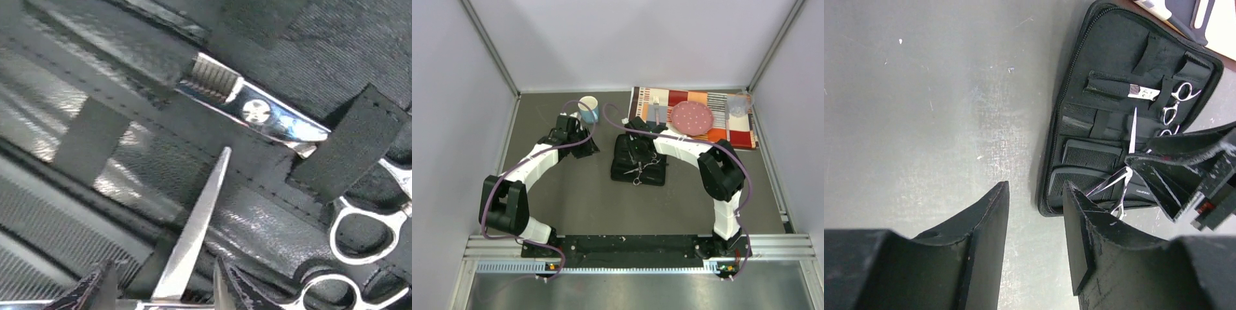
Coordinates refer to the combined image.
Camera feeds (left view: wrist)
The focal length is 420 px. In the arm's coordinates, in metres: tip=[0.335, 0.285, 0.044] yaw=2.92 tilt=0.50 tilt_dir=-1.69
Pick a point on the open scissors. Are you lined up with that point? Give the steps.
Open scissors: pixel (196, 223)
Where the gripper would land: (167, 246)
Offset right in the picture ~ 0.011 m
Offset up in the picture ~ 0.011 m
Picture right, in the arm's axes = (cos(yaw), sin(yaw)) = (cos(2.92), sin(2.92)) = (-0.976, 0.220)
Picture up, in the arm's axes = (-sin(yaw), cos(yaw)) = (-0.220, -0.976)
Move = offset right * picture right + offset up * picture up = 0.011 * (-0.976, 0.220) + 0.011 * (-0.220, -0.976) = (-0.013, -0.008) m
Target = tip + move = (0.335, 0.285) + (-0.013, -0.008) = (0.322, 0.277) m
Length of the move = sqrt((-0.013)**2 + (-0.008)**2) = 0.015 m
Lined up (within 0.02 m)? 0.015 < 0.02, so yes
